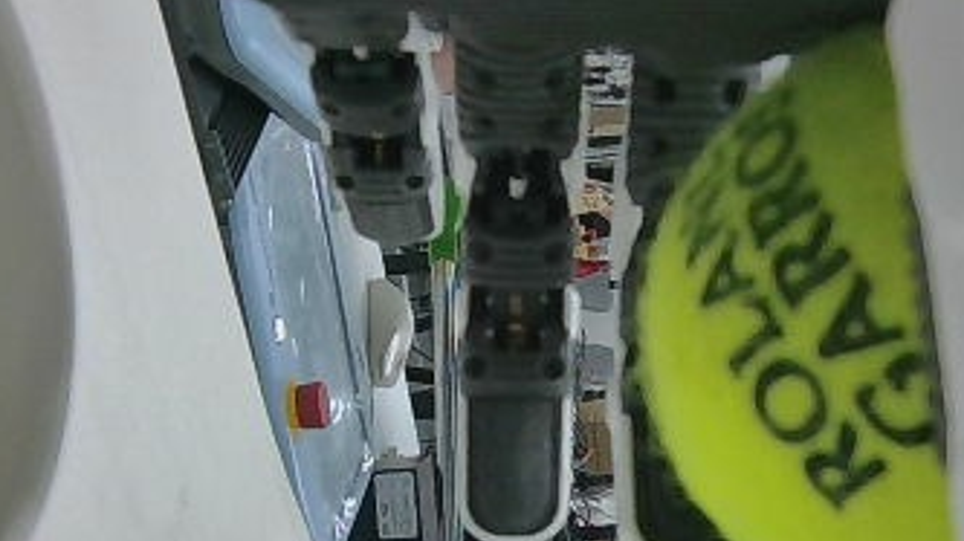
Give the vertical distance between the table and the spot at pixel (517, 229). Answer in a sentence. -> Its height is 152 mm.
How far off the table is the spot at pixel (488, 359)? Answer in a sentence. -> It's 146 mm up.
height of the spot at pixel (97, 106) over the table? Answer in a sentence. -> Its height is 0 mm.
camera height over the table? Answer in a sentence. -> The camera is at 168 mm.
